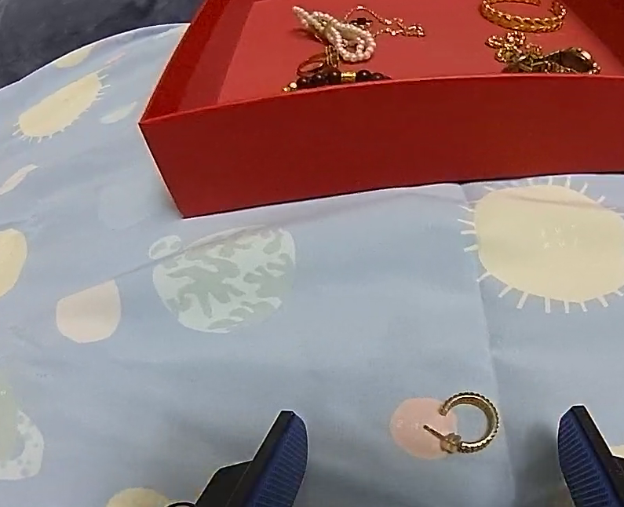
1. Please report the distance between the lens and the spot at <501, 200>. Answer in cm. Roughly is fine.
17 cm.
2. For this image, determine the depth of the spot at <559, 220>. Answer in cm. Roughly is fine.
16 cm.
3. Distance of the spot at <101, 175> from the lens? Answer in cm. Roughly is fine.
23 cm.
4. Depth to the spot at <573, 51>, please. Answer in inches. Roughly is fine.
8 in.
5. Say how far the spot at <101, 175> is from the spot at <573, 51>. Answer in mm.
248 mm.
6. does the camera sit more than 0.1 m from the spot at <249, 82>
Yes.
